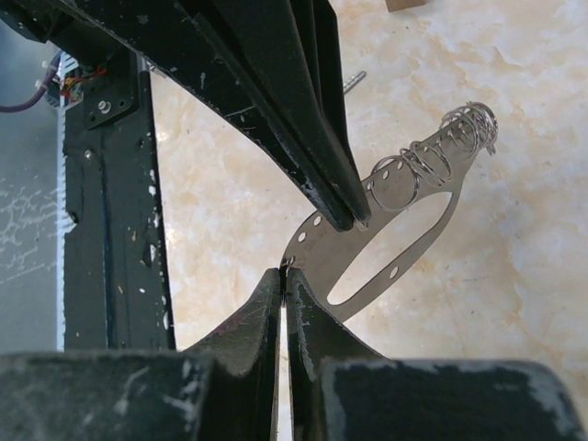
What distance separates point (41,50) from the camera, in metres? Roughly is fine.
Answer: 0.52m
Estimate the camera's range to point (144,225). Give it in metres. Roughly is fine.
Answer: 0.37m
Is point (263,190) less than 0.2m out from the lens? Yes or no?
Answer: no
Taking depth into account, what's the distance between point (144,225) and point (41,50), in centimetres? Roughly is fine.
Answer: 33cm
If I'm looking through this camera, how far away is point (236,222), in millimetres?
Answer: 337mm
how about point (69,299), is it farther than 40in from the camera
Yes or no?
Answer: no
